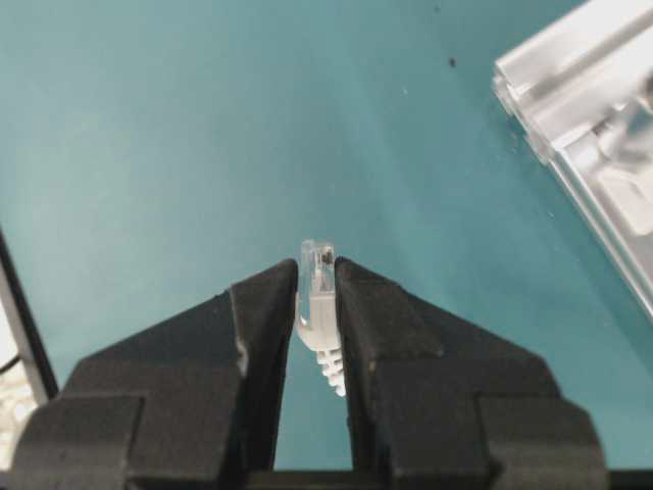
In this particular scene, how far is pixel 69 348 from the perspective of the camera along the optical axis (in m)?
0.24

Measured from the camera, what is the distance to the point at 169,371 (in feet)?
0.27

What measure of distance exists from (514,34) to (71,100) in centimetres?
15.8

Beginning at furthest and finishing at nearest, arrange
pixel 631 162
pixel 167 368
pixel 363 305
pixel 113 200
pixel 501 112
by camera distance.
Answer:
pixel 113 200, pixel 501 112, pixel 631 162, pixel 363 305, pixel 167 368

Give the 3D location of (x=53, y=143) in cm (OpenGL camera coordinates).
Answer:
(-10.0, 4.1, -24.7)

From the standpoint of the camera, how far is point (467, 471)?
0.07 meters

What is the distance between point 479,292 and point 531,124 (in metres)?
0.06

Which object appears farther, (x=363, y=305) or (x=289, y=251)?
(x=289, y=251)

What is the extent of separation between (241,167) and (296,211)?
0.03 metres

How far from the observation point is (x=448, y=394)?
0.08m

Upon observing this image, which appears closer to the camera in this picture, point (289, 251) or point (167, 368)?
point (167, 368)

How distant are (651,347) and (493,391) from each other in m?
0.15

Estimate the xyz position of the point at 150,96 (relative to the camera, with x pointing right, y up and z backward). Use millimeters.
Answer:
(-62, 57, -239)

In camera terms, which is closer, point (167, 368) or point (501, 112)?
point (167, 368)

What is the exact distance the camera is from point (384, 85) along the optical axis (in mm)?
221

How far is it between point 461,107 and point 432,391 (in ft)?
0.51

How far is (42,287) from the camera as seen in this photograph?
0.813 ft

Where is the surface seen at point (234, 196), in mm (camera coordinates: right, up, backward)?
(-31, 20, -232)

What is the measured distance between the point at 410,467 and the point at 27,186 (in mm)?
222

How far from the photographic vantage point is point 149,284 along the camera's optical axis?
0.24 metres

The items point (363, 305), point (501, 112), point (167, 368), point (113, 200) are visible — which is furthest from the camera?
point (113, 200)

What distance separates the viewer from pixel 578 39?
18.1 cm

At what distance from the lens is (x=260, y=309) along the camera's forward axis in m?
0.11
